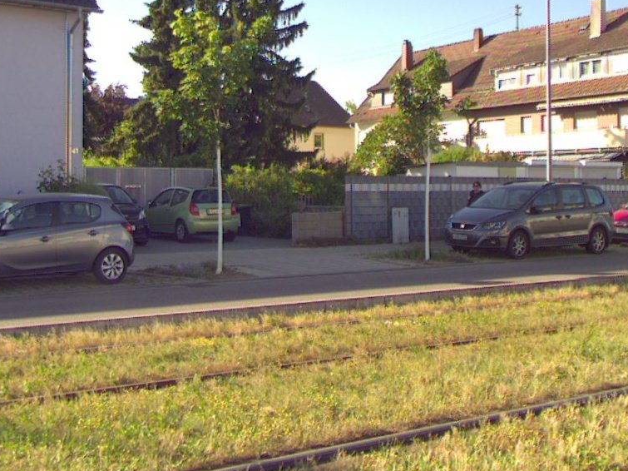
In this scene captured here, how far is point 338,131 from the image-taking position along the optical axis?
77250 mm

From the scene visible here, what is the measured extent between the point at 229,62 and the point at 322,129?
202ft

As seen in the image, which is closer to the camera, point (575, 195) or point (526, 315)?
point (526, 315)

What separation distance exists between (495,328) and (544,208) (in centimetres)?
1180

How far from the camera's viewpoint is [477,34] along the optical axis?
2325 inches

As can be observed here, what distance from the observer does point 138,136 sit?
31.5 meters

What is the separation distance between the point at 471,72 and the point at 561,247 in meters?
36.5

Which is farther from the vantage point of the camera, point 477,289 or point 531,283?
point 531,283

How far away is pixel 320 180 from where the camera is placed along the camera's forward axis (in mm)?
30916

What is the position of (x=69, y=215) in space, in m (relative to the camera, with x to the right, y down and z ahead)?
(-4.36, -0.31, 14.15)

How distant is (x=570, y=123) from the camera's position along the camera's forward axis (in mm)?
47024

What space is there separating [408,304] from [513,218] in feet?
32.4

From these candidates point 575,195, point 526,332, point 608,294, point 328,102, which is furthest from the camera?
point 328,102

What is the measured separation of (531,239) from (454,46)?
4240 centimetres

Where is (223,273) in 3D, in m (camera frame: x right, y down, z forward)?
(-1.66, 0.65, 14.68)

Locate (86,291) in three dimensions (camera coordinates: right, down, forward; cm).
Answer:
(-344, 83, 1213)

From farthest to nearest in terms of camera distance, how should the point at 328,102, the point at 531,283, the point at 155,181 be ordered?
the point at 328,102 → the point at 155,181 → the point at 531,283

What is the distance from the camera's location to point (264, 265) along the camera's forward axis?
1595 cm

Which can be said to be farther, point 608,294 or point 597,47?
point 597,47

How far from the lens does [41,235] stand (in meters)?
12.8

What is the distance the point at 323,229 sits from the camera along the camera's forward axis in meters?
21.6

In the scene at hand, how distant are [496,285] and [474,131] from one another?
43.1 m

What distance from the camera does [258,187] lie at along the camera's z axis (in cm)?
2483
